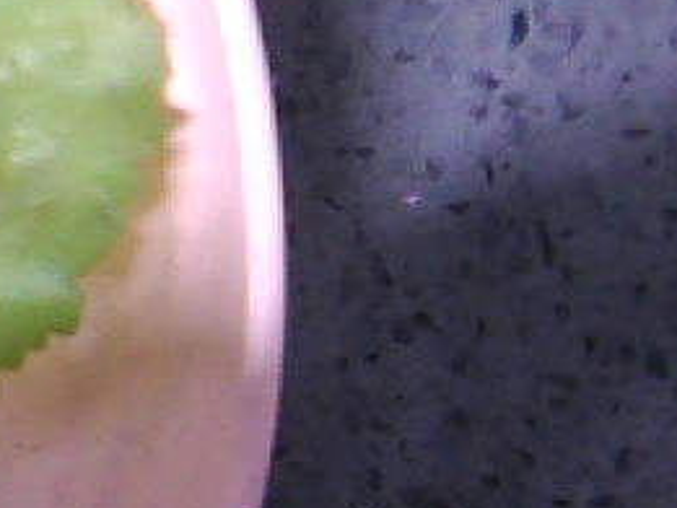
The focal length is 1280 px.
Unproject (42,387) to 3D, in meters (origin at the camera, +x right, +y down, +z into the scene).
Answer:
(-0.031, 0.014, 0.132)

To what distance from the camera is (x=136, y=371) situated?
123 mm

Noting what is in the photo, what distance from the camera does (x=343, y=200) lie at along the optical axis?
0.134 m

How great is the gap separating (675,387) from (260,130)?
5.1 centimetres

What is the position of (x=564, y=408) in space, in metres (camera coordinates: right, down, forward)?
(0.022, 0.016, 0.132)

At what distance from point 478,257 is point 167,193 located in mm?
33

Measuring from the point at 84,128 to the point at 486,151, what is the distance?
0.132ft

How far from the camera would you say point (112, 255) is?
126 millimetres

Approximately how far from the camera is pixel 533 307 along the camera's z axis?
0.132 meters

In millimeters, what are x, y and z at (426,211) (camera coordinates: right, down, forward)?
(9, -4, 133)

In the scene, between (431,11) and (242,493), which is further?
(431,11)

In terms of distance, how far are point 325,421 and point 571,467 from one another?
0.082ft

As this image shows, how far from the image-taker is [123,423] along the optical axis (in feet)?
0.407

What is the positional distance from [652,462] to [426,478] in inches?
0.86

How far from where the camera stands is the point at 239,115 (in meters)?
0.110

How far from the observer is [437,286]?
0.436ft

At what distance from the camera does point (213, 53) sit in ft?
0.368

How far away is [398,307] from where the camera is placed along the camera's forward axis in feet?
0.437

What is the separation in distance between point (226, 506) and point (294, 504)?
0.023 metres
